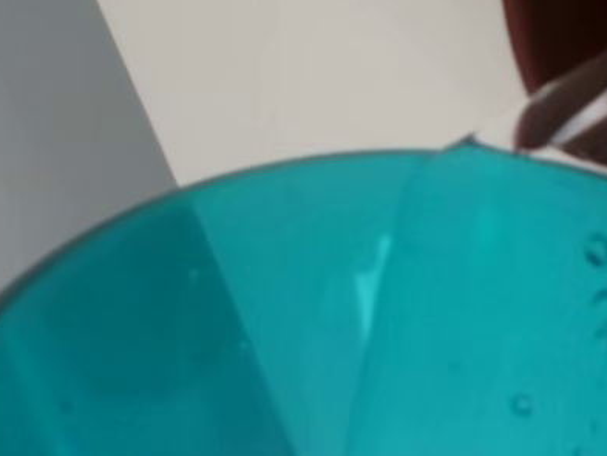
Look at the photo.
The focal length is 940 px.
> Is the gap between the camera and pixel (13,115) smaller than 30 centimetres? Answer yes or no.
no
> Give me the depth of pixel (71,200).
49.8 centimetres
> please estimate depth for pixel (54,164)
49.9 centimetres
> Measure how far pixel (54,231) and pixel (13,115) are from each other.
6.3 centimetres
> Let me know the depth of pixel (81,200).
50.1 centimetres
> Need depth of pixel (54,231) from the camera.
48.9 centimetres
